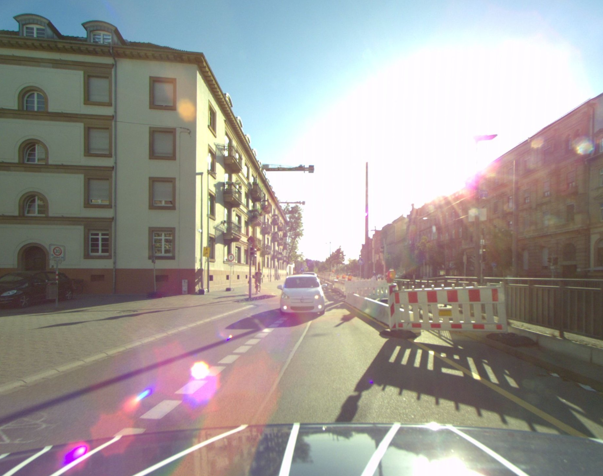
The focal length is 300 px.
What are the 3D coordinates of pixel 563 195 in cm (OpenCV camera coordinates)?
(2965, -464, 3501)

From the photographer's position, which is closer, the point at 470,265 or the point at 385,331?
the point at 385,331

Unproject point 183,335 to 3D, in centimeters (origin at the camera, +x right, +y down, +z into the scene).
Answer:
(-332, 274, 797)

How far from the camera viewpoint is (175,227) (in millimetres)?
18849

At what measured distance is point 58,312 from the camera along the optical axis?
11891mm

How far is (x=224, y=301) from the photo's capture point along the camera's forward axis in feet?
51.6

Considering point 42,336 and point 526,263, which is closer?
point 42,336

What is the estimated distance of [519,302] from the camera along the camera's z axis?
5.76 m

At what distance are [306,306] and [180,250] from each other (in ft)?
38.5

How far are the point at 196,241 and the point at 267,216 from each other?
1121 inches

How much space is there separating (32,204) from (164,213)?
7.92 metres

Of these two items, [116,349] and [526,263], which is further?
[526,263]

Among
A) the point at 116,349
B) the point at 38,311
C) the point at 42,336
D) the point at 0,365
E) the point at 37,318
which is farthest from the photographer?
the point at 38,311

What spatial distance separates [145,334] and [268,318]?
13.5ft

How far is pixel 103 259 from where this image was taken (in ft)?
59.2

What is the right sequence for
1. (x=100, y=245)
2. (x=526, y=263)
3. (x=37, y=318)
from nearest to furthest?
(x=37, y=318) < (x=100, y=245) < (x=526, y=263)

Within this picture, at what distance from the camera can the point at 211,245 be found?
2232 centimetres

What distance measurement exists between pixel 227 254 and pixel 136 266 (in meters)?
8.64

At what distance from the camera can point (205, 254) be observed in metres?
18.9

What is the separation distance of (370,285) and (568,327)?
1025 cm

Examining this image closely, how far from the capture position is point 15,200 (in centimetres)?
1791

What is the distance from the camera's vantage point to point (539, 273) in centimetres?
3752

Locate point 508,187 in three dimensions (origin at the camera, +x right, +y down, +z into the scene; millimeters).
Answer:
(30174, -7086, 45229)
